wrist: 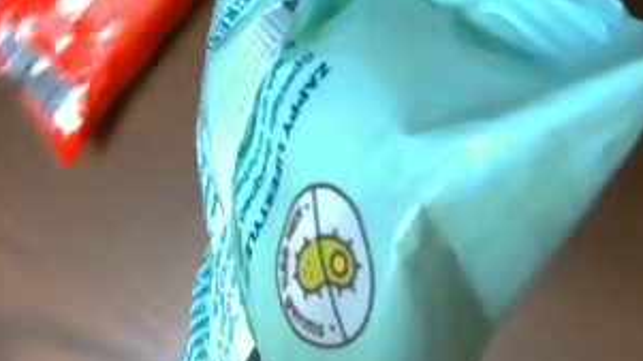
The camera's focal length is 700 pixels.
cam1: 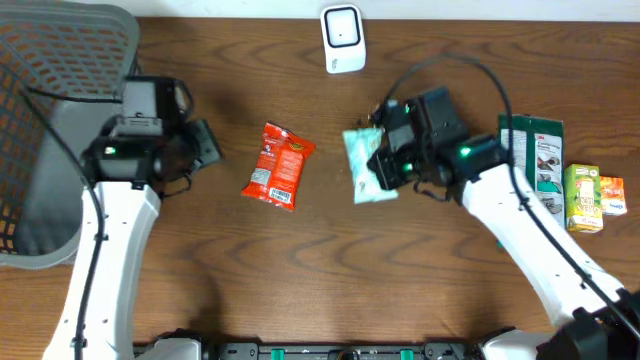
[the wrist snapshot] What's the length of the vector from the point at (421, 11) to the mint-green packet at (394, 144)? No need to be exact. Around 2 cm.
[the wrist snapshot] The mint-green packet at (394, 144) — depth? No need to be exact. Around 7 cm.
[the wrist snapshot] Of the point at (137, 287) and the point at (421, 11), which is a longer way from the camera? The point at (137, 287).
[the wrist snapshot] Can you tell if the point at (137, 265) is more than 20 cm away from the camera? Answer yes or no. Yes.
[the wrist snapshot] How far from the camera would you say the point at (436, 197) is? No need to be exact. Around 7 cm.
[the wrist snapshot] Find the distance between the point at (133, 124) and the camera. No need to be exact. Around 29 cm.
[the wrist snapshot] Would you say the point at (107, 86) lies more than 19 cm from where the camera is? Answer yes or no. Yes.
